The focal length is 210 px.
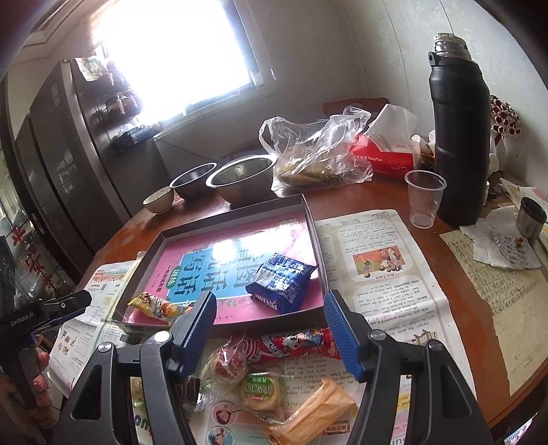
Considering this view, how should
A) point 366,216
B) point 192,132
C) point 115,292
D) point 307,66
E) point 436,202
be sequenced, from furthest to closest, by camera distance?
1. point 192,132
2. point 307,66
3. point 115,292
4. point 366,216
5. point 436,202

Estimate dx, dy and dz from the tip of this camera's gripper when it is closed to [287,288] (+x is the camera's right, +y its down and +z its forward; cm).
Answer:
(1.5, 1.4, 8.5)

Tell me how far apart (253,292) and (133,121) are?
4.291 feet

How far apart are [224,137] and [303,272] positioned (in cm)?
132.6

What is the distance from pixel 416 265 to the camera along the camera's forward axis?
21.8 centimetres

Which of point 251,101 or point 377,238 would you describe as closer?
point 377,238

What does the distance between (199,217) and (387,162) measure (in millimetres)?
450

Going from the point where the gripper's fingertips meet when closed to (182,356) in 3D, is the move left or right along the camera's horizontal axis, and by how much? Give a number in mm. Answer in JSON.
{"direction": "left", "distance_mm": 35}

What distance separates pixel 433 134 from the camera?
1.341 ft

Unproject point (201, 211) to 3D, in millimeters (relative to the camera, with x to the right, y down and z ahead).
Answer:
(-181, -73, 519)

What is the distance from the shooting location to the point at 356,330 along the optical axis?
78 mm

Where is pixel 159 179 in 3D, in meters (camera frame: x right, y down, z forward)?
(-0.771, -0.409, 1.254)

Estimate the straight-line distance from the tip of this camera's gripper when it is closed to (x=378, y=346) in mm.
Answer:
75

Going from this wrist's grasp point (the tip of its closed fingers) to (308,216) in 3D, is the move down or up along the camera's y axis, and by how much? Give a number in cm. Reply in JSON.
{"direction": "up", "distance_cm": 7.2}

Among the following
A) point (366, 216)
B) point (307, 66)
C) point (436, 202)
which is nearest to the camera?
point (436, 202)

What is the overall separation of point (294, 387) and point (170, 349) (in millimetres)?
146

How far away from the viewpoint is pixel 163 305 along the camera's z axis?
0.236 m

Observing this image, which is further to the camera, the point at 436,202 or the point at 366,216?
the point at 366,216

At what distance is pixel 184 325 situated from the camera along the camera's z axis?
0.082 metres

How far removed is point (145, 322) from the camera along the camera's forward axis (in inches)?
9.64

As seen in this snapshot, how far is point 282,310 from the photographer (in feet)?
0.702

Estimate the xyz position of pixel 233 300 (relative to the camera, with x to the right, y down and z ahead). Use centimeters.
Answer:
(-4.8, 7.5, 25.2)

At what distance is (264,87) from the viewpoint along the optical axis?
42.40 inches

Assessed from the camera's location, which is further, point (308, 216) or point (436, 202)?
point (308, 216)

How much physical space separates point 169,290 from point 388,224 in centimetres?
35.6

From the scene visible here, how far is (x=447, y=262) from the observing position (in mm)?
204

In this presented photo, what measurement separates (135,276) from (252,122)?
4.081 feet
